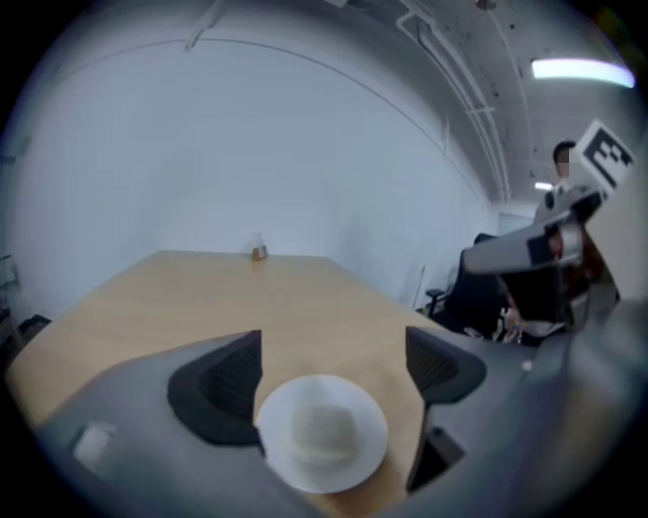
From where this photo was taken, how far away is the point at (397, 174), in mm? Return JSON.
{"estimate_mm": 1116}
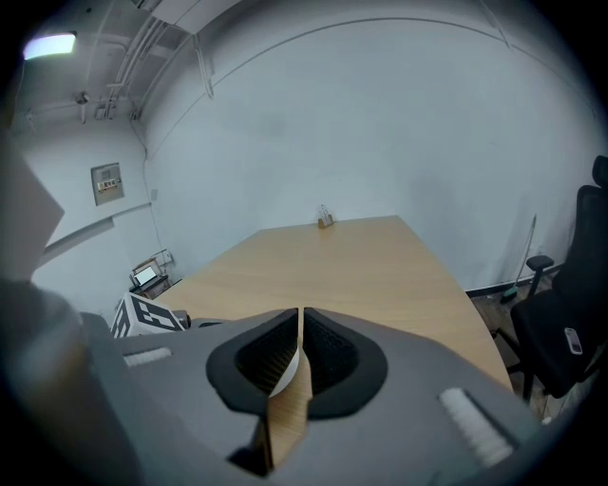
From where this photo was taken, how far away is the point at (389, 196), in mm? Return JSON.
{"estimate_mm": 724}
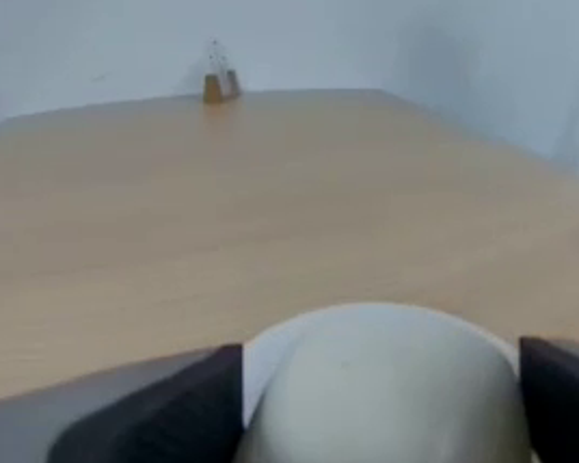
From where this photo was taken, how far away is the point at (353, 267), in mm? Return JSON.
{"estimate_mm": 206}
